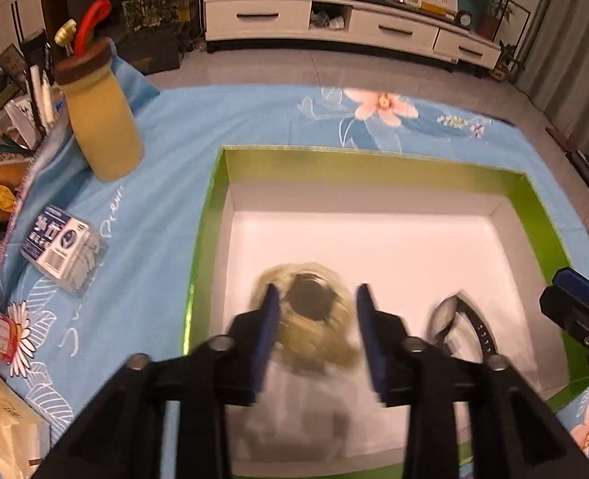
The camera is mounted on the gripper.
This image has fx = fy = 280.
- which farther the white floor located at <518, 106> vs point <133, 262>: the white floor located at <518, 106>
- the chunky cream plastic wristwatch located at <312, 318> z-depth: 15.7 centimeters
- depth to point <218, 114>: 31.7 centimeters
- distance from camera to point <497, 37>: 137.5 centimeters
- farther object (point <494, 273> | point <254, 115>): point <254, 115>
- closer to camera (point <350, 13> vs point <90, 274>): point <90, 274>
- 3D distance between the chunky cream plastic wristwatch located at <312, 318> and the white floor located at <518, 106>: 239.5 centimeters
